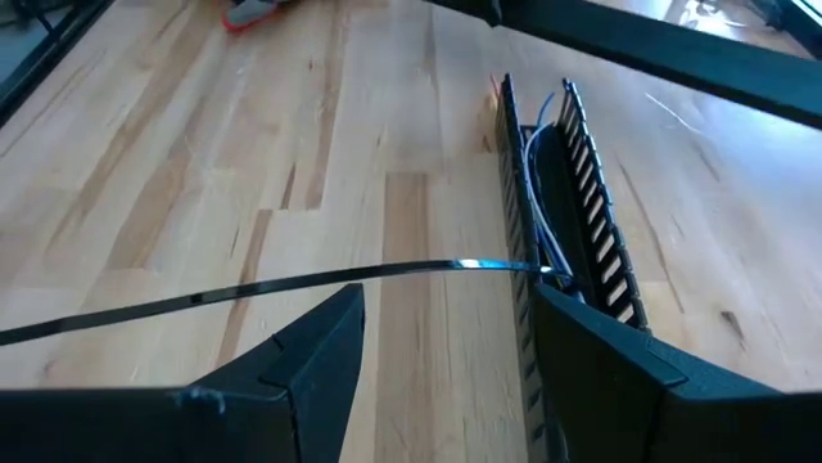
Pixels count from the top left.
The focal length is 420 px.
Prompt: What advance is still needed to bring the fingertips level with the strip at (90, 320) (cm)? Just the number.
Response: 10.9

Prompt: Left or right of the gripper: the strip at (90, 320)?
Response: left

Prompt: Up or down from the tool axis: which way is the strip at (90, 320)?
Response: down

